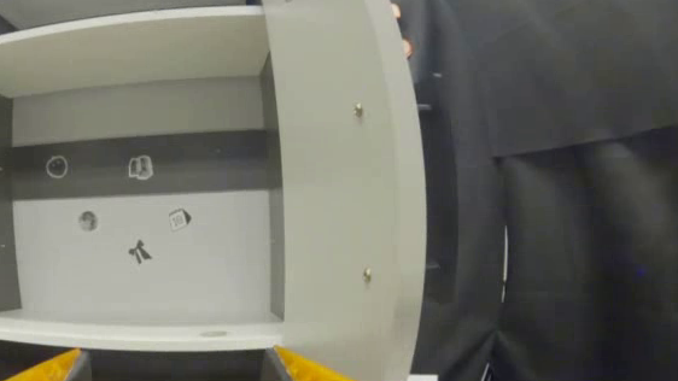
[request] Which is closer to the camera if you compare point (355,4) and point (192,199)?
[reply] Looking at point (355,4) and point (192,199), the camera sits closer to point (355,4).
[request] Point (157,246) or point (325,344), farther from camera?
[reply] Of point (157,246) and point (325,344), the one with the larger depth is point (157,246).
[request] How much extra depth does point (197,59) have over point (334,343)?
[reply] Behind point (334,343), at a greater camera distance, sits point (197,59), by 28.6 centimeters.
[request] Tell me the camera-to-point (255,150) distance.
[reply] The depth of point (255,150) is 67.8 centimeters.
